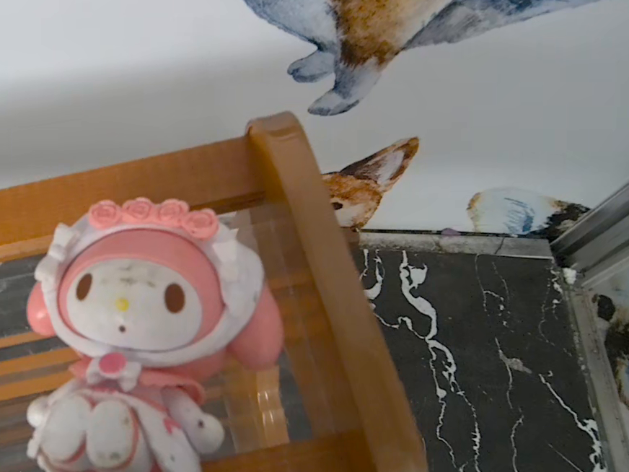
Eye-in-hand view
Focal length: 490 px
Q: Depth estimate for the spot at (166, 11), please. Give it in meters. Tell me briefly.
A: Somewhere near 0.289 m.
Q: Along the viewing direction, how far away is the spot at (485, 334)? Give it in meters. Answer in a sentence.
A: The spot at (485, 334) sits about 0.476 m away.
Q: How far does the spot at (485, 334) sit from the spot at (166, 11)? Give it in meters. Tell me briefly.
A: Looks like 0.358 m.
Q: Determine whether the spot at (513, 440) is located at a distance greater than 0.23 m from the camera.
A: Yes
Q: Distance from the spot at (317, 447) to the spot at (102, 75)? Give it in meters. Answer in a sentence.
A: My estimate is 0.292 m.
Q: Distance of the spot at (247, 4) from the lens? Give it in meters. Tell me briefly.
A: Around 0.297 m.
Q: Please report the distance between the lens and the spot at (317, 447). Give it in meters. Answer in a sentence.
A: It's about 0.119 m away.
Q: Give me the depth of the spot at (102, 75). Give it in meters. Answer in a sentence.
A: I'd say 0.319 m.
